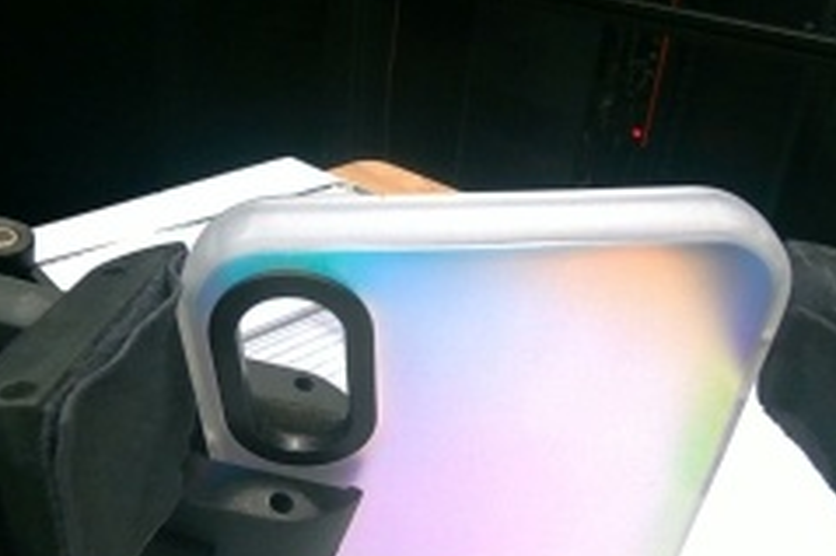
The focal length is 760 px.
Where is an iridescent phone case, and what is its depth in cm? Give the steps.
Pixel: (557, 316)
Edges: (204, 423), (732, 423)
Size in pixels = 732 − 204 = 528 px
Actual size ≈ 6.8 cm
Depth = focal length × actual size / size in pixels = 760 × 6.8 / 528 = 9.8 cm
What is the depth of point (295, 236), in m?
0.093
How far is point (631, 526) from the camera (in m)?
0.116
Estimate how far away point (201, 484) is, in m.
0.098
